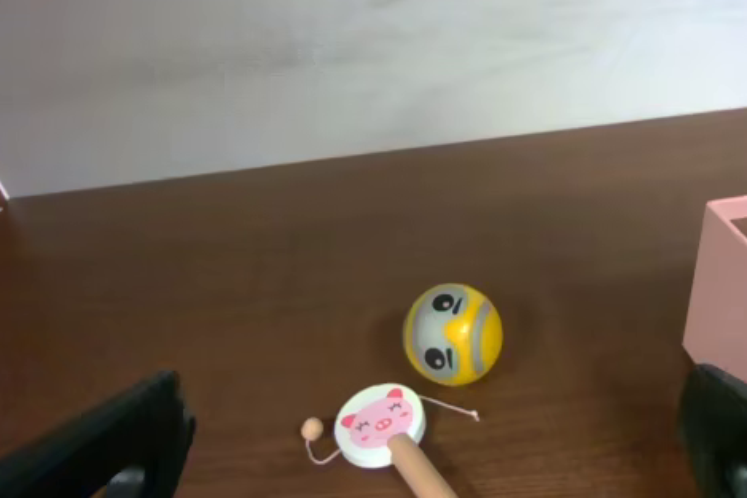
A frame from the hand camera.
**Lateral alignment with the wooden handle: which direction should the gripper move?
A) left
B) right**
A

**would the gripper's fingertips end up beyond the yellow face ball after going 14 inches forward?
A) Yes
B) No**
A

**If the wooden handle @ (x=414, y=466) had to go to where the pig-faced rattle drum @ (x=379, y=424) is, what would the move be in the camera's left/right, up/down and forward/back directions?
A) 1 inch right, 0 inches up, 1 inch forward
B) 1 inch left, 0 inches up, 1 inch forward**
B

